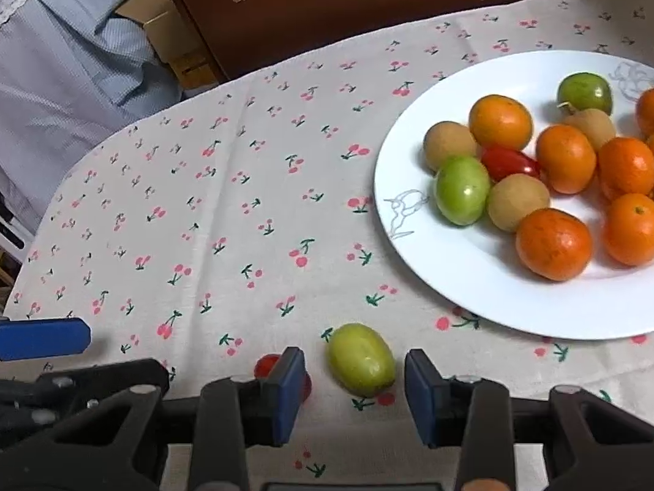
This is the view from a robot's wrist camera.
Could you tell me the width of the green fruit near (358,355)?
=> around 23 mm
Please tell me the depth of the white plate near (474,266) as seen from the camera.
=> around 190 mm
